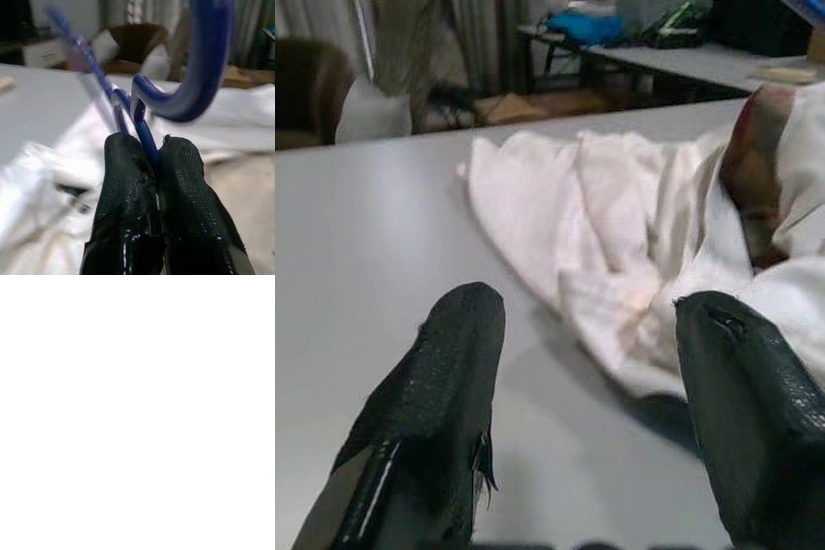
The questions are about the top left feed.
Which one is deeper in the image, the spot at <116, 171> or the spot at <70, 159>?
spot at <70, 159>
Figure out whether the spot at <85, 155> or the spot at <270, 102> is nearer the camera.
spot at <270, 102>
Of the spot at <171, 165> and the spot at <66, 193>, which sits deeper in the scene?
spot at <66, 193>
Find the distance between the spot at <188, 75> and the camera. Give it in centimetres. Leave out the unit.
6.4
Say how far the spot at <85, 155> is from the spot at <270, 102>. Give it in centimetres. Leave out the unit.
25.9
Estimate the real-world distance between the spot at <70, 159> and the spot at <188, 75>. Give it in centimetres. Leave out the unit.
31.0
